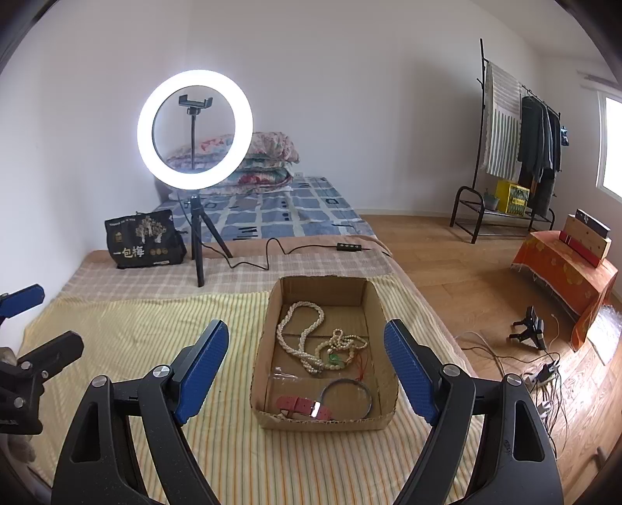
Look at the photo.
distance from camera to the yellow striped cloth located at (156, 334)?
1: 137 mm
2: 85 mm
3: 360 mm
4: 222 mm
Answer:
3: 360 mm
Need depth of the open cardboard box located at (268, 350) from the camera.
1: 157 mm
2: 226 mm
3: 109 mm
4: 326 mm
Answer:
4: 326 mm
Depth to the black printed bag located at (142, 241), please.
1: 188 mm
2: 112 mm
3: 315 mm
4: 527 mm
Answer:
4: 527 mm
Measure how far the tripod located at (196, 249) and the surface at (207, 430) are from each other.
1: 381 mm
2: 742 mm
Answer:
1: 381 mm
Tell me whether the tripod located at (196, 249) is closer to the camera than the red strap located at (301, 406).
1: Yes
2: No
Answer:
2: No
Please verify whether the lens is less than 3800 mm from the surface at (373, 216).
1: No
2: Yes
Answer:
2: Yes
